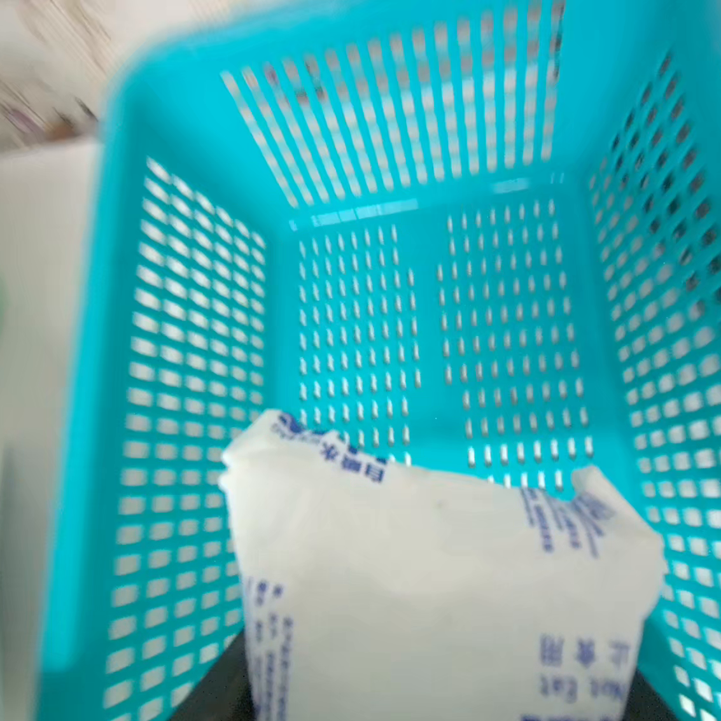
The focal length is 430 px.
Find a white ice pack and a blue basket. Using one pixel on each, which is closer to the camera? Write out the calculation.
White ice pack: at (408, 581), depth ≈ 6.3 cm
Blue basket: at (447, 234), depth ≈ 26.9 cm
Depths: 6.3 < 26.9
Closer: white ice pack
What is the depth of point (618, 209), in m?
0.23
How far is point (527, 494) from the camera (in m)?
0.07
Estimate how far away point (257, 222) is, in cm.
26.5
